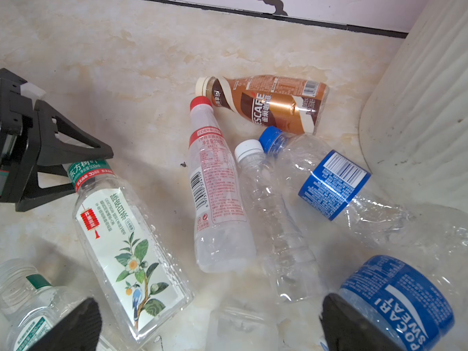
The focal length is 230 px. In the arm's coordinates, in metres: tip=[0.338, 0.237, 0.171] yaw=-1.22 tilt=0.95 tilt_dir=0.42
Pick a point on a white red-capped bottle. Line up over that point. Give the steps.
White red-capped bottle: at (225, 249)
Going straight down, the gripper lands at: (223, 304)
Gap right in the image: about 0.005 m
Gap up in the image: about 0.040 m
Image right, in the arm's axes = (cos(yaw), sin(yaw)) = (cos(-1.22), sin(-1.22)) = (0.344, -0.939)
Image up, in the arm's axes = (-sin(yaw), cos(yaw)) = (0.939, 0.344)
Move = gap right * image right + gap up * image up = 0.005 * (0.344, -0.939) + 0.040 * (0.939, 0.344) = (0.039, 0.009) m
Target = tip + move = (0.338, 0.237) + (0.039, 0.009) = (0.377, 0.246) m
Distance to move = sqrt(0.039^2 + 0.009^2) = 0.040 m
Lined up before moving (within 0.02 m)? 0.040 >= 0.02, so no
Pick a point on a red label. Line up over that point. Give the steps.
Red label: at (209, 129)
Going straight down, the gripper lands at: (223, 304)
Gap right in the image: about -0.008 m
Gap up in the image: about 0.168 m
Image right, in the arm's axes = (cos(yaw), sin(yaw)) = (cos(-1.22), sin(-1.22)) = (0.344, -0.939)
Image up, in the arm's axes = (-sin(yaw), cos(yaw)) = (0.939, 0.344)
Move = gap right * image right + gap up * image up = -0.008 * (0.344, -0.939) + 0.168 * (0.939, 0.344) = (0.155, 0.065) m
Target = tip + move = (0.338, 0.237) + (0.155, 0.065) = (0.493, 0.302) m
Distance to move = sqrt(0.155^2 + 0.065^2) = 0.168 m
Lined up before moving (within 0.02 m)? 0.168 >= 0.02, so no
